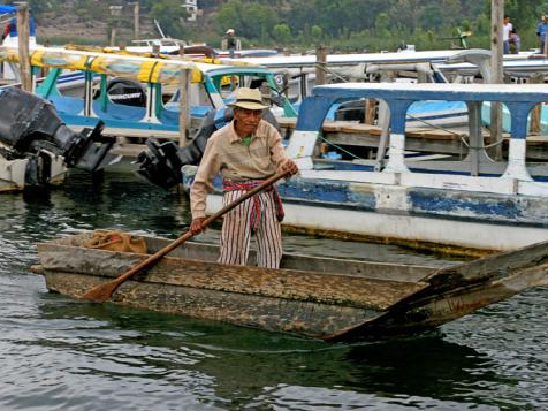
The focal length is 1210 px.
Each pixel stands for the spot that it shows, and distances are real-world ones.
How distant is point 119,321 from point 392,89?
5.12 metres

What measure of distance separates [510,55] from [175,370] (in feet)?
79.3

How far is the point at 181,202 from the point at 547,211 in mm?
7046

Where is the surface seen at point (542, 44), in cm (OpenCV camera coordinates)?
(752, -451, 3372)

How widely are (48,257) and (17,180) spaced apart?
752 centimetres

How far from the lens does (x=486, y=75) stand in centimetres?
1802

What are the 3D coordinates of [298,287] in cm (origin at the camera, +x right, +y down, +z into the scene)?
(21, 68, 1015)

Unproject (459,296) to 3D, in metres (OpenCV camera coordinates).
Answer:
(1.50, 0.73, 9.74)

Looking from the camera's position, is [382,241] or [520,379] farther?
[382,241]

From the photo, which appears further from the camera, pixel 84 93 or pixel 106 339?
pixel 84 93

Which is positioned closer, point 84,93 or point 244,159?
point 244,159

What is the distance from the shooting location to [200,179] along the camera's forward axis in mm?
10574

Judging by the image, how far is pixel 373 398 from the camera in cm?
933

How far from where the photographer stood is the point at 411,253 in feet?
46.9

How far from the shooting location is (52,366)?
10085 millimetres

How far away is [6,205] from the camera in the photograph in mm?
17982

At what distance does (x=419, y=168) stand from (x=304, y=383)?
7083 millimetres

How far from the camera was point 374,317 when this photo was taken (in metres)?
9.80

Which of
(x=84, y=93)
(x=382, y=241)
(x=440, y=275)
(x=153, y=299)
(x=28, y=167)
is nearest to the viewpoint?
(x=440, y=275)

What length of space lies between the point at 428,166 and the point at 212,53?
1947 cm

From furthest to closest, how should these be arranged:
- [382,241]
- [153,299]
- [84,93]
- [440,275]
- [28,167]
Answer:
[84,93]
[28,167]
[382,241]
[153,299]
[440,275]

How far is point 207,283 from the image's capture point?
10694 mm

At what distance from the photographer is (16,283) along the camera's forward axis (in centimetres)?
1276
